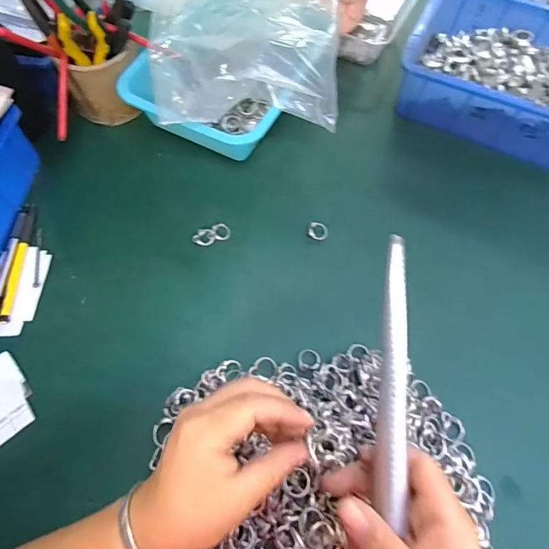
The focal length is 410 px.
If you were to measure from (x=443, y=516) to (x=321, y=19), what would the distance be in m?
0.452

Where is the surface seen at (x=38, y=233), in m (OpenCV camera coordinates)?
(-0.267, -0.048, 0.452)

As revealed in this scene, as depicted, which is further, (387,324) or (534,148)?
(534,148)

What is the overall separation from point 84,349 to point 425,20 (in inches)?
22.42

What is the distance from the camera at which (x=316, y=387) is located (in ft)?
1.270

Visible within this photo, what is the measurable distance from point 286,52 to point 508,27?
0.358 meters

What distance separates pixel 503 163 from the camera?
0.516 m

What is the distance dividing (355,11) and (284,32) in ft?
0.704

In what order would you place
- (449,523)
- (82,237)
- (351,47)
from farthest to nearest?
1. (351,47)
2. (82,237)
3. (449,523)

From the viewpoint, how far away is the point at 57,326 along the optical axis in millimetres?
419

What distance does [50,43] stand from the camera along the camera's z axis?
16.89 inches

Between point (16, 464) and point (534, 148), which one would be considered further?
point (534, 148)

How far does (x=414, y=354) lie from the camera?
47.7 centimetres

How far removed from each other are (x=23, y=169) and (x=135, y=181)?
0.127 meters

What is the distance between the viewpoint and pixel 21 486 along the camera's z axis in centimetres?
36.8

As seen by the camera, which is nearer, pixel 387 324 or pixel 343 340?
pixel 387 324

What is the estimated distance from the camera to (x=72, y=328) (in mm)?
420

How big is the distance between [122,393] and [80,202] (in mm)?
227

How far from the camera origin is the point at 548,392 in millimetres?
427

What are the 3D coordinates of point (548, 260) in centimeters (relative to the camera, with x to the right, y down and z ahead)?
(31.0, -1.8, 46.6)

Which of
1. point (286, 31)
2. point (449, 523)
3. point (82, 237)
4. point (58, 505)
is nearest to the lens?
point (449, 523)

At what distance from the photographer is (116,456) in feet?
1.239

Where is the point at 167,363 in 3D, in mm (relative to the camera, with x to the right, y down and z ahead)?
(-106, 85, 412)
